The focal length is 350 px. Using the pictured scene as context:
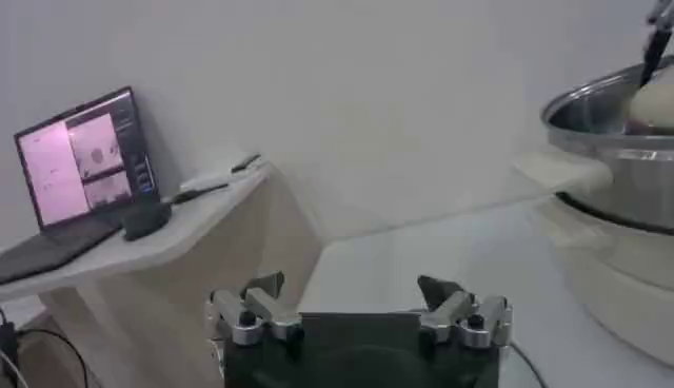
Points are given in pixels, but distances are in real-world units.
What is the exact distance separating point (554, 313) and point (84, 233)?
0.761m

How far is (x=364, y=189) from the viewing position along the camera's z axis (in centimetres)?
71.6

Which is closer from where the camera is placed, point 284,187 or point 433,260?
point 433,260

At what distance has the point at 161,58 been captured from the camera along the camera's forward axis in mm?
700

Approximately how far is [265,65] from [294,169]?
0.688ft

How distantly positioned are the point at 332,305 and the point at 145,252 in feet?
0.928

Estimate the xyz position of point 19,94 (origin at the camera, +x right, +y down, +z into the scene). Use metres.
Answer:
(-0.721, -0.228, 0.790)

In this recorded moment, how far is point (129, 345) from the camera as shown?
1.008 m

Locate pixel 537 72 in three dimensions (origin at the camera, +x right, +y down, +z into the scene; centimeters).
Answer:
(34.5, -20.8, 58.7)

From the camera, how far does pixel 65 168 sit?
783mm

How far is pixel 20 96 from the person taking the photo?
79.2cm

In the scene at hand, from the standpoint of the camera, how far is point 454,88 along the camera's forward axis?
620 millimetres

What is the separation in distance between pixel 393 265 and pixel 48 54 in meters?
0.845

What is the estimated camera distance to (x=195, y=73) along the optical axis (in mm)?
697

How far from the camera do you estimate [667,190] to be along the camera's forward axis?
25.5 centimetres

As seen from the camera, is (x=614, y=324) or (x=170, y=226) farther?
(x=170, y=226)

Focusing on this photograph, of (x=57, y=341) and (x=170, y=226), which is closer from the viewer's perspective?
(x=170, y=226)
